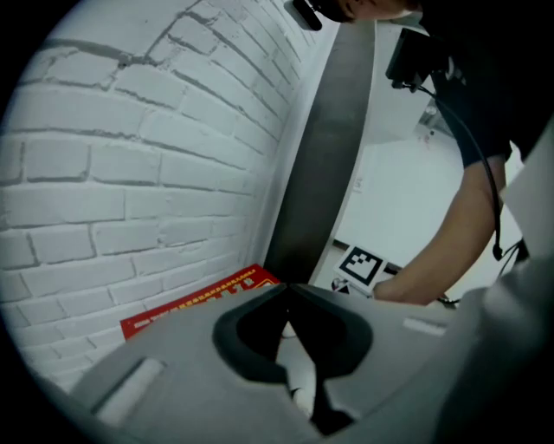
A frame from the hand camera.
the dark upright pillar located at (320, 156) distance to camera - 0.395 m
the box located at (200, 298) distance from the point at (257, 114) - 0.445 m
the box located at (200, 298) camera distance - 0.217 m
